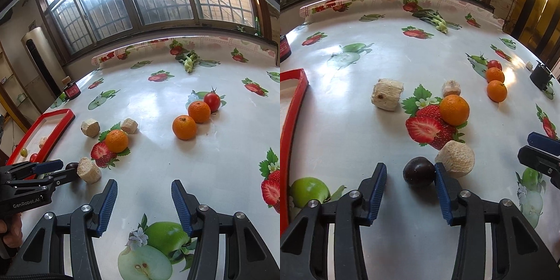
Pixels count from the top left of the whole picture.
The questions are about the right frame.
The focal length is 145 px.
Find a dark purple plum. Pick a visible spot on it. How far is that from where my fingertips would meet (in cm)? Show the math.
Where the fingertips would meet: pixel (409, 167), depth ≈ 13.1 cm
Dark purple plum: pixel (419, 172), depth ≈ 10.7 cm
Forward = object depth - fingertip depth = 10.7 - 13.1 = -2.4 cm
Right of the fingertips ≈ 0.8 cm
Down from the fingertips ≈ -0.2 cm
Total distance = √(forward² + right² + down²) = √((-2.4)² + 0.8² + (-0.2)²) = 2.5 cm
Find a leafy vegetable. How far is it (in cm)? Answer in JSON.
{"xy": [435, 20], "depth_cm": 32.5}
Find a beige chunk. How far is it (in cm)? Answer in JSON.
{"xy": [456, 162], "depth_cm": 10.9}
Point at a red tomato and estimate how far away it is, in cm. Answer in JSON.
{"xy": [494, 64], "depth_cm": 22.3}
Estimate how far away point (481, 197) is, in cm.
12.3
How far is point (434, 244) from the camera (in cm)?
9.6
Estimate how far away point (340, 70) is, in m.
0.194
